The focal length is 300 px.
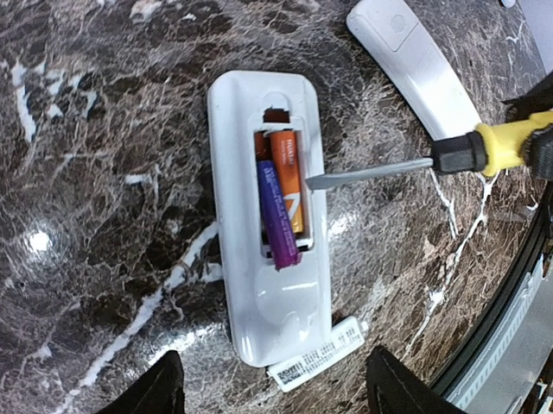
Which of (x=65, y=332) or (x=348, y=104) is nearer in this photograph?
(x=65, y=332)

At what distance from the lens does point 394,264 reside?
173mm

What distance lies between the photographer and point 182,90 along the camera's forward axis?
0.395 feet

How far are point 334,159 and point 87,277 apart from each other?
0.132m

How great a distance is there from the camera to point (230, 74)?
0.361 feet

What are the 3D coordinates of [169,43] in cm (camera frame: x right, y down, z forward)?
(-4.5, -7.5, 11.6)

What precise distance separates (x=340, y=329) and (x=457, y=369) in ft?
0.626

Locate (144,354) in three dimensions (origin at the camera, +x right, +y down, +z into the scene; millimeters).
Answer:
(-58, 68, 118)

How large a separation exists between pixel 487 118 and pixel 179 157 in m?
0.273

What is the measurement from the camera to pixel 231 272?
0.373 ft

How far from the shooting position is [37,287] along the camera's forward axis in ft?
0.324

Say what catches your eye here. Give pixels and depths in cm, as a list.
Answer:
- screwdriver [484, 148]: 8.1 cm
- remote [233, 216]: 11.4 cm

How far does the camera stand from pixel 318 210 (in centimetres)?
12.9

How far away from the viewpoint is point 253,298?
0.116m

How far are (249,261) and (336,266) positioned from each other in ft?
0.201

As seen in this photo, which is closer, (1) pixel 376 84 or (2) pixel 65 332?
(2) pixel 65 332

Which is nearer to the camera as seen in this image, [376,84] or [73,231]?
[73,231]

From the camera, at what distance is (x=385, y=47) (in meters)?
0.145
